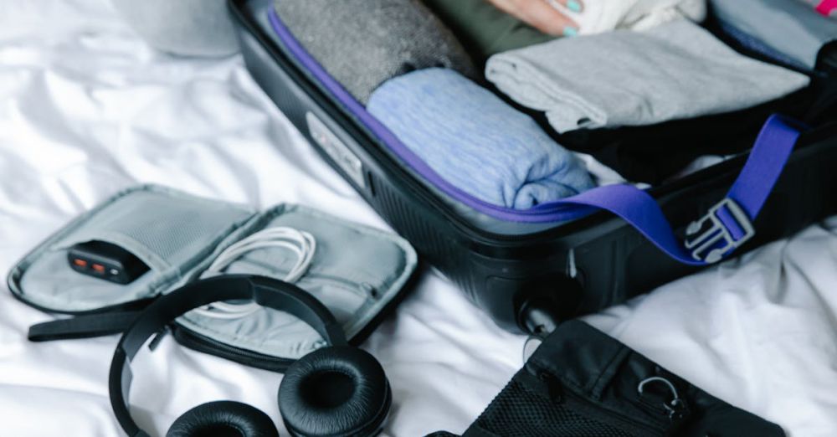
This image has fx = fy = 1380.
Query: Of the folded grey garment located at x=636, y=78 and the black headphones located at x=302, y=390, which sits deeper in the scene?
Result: The folded grey garment
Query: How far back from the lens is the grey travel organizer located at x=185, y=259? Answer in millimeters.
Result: 928 millimeters
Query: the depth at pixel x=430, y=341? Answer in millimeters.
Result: 878 millimeters
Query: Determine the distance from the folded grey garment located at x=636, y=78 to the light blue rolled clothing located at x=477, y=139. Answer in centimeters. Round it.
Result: 12 centimeters
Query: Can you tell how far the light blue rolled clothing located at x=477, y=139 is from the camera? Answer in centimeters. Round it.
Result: 89 centimeters
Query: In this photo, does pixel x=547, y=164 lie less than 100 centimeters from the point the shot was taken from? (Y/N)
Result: Y
